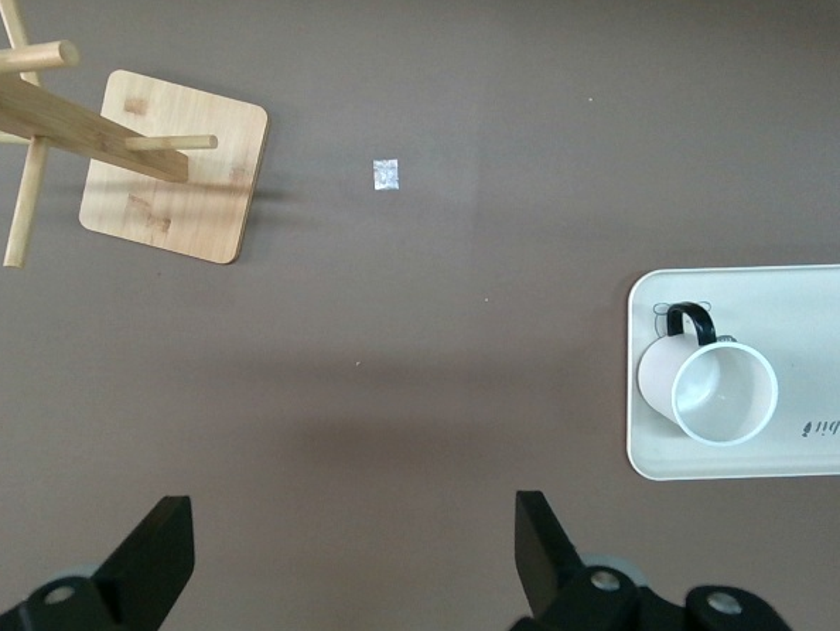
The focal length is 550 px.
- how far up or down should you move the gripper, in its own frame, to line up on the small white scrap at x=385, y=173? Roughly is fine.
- In the wrist camera image, the vertical offset of the small white scrap at x=385, y=173 from the gripper's pointing line is 15 centimetres up.
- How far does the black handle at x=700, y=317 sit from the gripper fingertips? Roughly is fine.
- From the fingertips, the distance to the black handle at x=700, y=317 comes to 44 centimetres.
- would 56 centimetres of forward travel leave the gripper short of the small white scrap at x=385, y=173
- No
